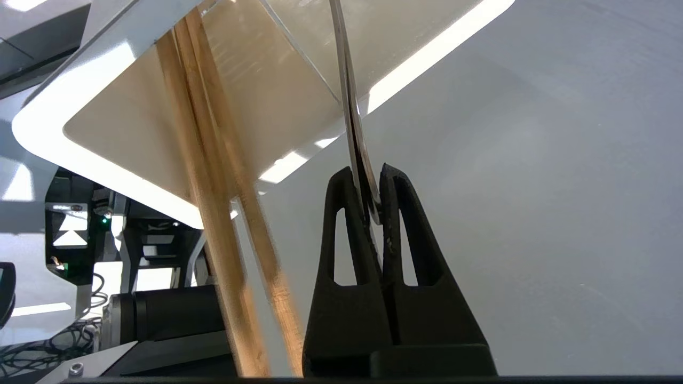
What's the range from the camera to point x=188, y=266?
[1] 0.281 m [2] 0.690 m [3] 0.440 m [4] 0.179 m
2
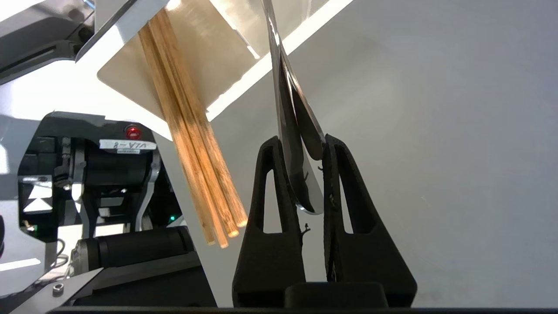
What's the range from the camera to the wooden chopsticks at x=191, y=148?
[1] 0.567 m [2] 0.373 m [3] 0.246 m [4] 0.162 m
4
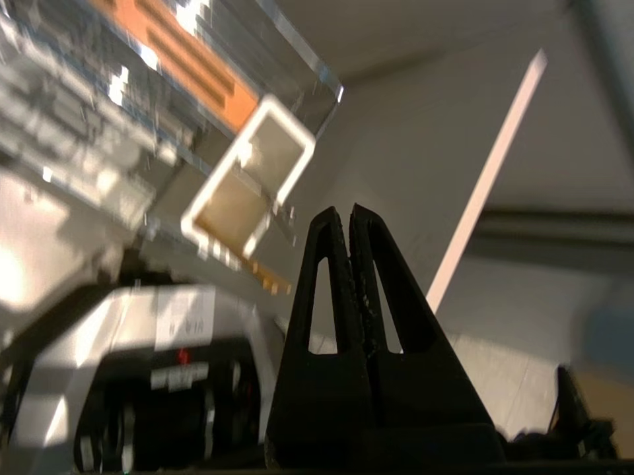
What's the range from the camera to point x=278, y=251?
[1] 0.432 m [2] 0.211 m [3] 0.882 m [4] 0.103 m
1
